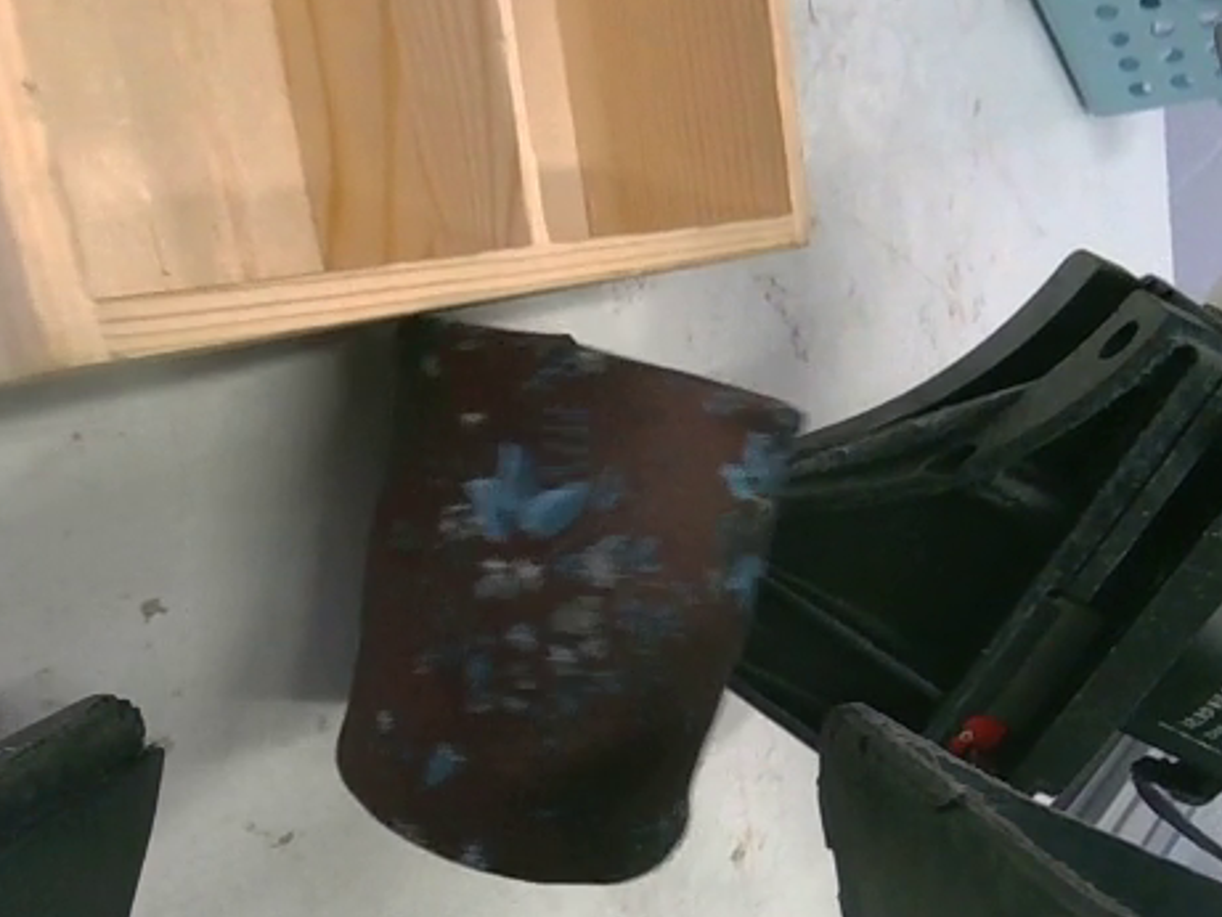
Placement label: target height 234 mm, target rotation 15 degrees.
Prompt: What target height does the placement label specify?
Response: The placement label specifies a target height of 234 mm.

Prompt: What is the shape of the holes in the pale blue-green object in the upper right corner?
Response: Round or oval.

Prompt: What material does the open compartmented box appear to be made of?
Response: The box appears to be made of light-coloured wood.

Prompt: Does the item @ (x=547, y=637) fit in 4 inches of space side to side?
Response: Yes.

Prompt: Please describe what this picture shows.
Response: The picture shows a dark reddish-brown item with blue and whitish markings on a scuffed white surface, near a divided wooden box, black robotic gripper parts and a perforated blue-green object.

